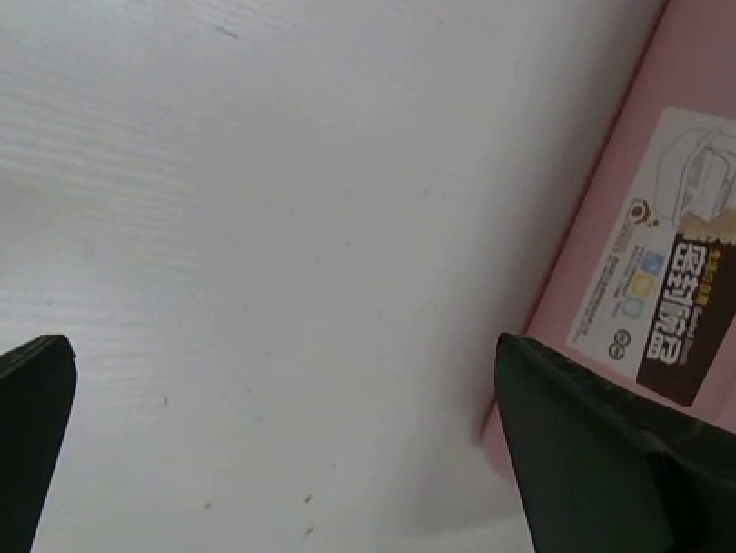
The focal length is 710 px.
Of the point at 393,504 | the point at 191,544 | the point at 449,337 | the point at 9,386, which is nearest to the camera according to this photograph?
the point at 9,386

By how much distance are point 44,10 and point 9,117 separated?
0.107 feet

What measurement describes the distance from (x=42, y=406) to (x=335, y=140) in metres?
0.191

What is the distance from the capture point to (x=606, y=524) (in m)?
0.100

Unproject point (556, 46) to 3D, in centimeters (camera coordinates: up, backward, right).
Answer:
(11.9, -37.6, 9.7)

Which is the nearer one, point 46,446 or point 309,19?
point 46,446

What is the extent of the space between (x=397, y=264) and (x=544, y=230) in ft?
0.422

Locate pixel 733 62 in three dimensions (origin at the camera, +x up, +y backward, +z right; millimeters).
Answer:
(114, -392, 193)

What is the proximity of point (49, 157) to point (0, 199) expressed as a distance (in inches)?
0.78

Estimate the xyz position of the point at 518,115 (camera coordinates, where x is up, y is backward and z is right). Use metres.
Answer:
(0.084, -0.377, 0.078)

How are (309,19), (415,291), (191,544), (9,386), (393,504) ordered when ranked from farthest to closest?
(393,504)
(415,291)
(191,544)
(309,19)
(9,386)

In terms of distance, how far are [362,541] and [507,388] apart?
33.4 centimetres

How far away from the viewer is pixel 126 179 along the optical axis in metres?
0.236

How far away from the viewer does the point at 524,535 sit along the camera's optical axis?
0.635 m

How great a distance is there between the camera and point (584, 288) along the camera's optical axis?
0.438m

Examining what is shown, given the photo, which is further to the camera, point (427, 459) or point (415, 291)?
point (427, 459)

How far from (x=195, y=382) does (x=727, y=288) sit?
10.81 inches

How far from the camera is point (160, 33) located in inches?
8.80

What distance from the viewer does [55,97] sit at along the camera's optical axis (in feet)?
0.683

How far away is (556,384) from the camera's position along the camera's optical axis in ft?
0.387

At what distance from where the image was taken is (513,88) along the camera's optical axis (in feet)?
1.194

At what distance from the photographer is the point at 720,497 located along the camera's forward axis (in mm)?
73

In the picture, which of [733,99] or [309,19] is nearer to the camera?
[309,19]
